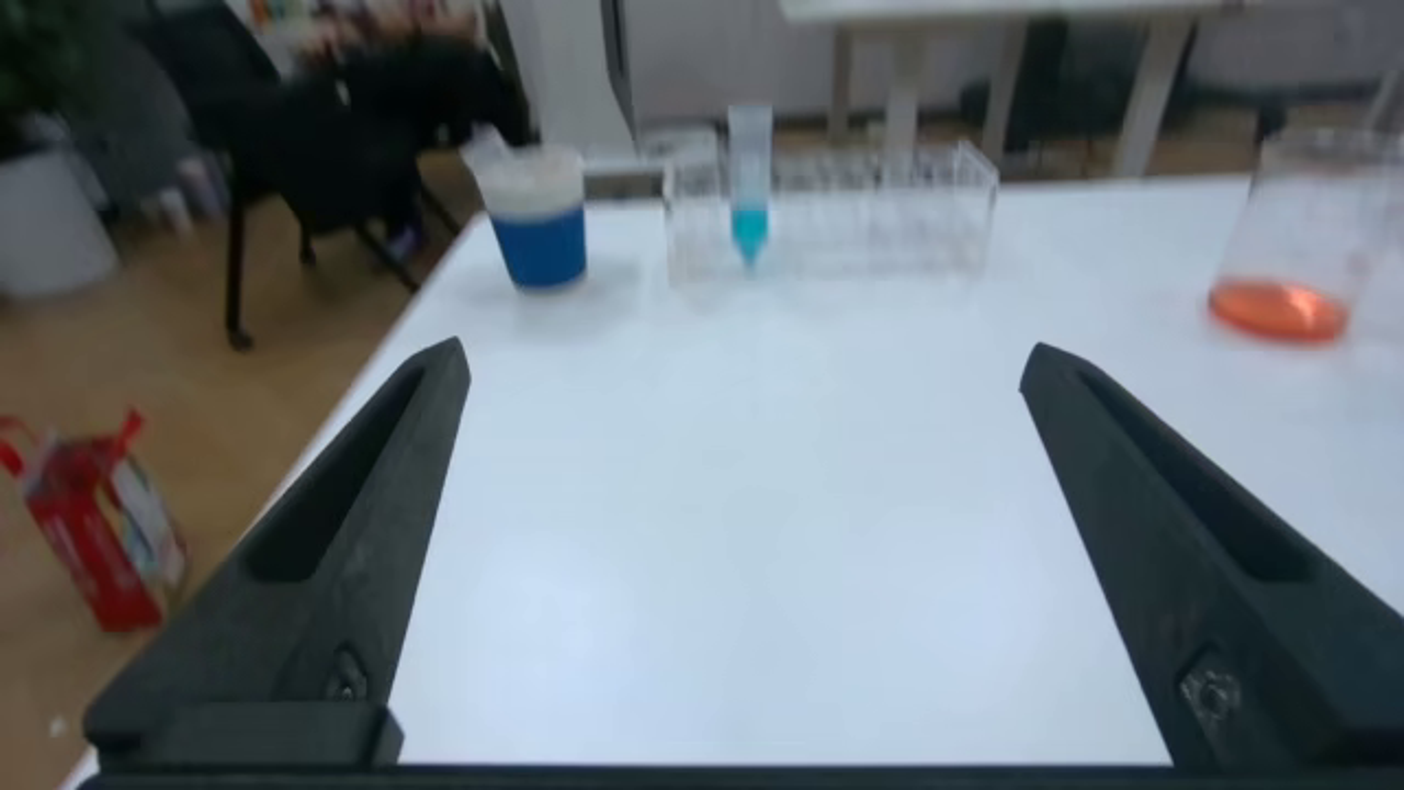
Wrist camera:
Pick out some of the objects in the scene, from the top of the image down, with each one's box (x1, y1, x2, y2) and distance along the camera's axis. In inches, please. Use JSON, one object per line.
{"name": "black chair", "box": [134, 2, 458, 351], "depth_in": 62.9}
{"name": "plastic tube with blue liquid", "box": [728, 105, 772, 268], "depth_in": 19.1}
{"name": "glass beaker with orange liquid", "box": [1209, 129, 1404, 342], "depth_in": 15.4}
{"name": "blue and white cup", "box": [474, 147, 586, 290], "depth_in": 18.9}
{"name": "white table", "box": [298, 180, 1404, 764], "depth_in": 13.3}
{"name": "red paper bag", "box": [0, 413, 186, 632], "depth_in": 41.5}

